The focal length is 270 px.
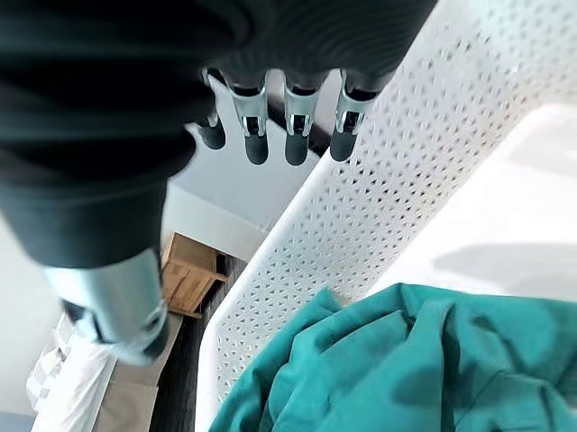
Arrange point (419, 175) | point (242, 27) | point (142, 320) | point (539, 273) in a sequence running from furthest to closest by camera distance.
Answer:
1. point (419, 175)
2. point (539, 273)
3. point (142, 320)
4. point (242, 27)

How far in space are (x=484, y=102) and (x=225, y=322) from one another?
1.017ft

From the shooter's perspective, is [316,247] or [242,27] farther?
[316,247]

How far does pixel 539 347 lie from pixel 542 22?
22.1cm

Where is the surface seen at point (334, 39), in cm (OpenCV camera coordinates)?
(1.5, -5.4, 7.8)

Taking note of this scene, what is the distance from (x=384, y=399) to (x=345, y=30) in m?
0.16

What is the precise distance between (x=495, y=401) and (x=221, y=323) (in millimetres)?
223

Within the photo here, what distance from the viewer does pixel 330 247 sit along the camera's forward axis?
26.4cm

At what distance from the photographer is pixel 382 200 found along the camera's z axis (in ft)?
0.82

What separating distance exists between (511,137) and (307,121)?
0.20 m

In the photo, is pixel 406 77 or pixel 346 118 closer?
pixel 346 118

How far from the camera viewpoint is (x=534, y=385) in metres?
0.12

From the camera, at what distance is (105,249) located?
0.303 feet

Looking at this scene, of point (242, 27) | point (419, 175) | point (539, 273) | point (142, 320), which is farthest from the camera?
point (419, 175)

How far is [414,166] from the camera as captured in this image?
241 millimetres

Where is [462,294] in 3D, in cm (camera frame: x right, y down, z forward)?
(10.7, 4.0, 16.0)

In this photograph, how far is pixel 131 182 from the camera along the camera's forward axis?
76 mm

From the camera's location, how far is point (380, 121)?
217 mm

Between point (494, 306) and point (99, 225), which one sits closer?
point (99, 225)

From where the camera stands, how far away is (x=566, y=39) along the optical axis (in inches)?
7.32

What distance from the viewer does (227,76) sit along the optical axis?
0.344ft

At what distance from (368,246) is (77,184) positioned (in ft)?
0.80

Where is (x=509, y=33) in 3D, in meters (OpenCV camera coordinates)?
(0.170, -0.144, 0.198)
